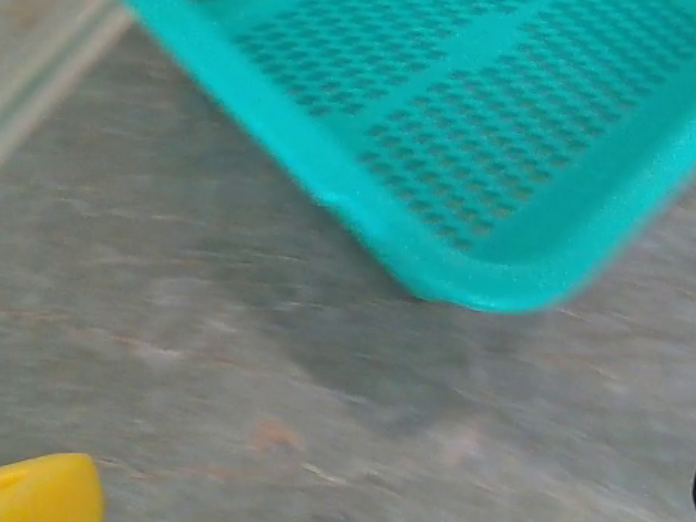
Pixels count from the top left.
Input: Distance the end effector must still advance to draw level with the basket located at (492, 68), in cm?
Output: 27 cm
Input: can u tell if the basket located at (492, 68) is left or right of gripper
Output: right
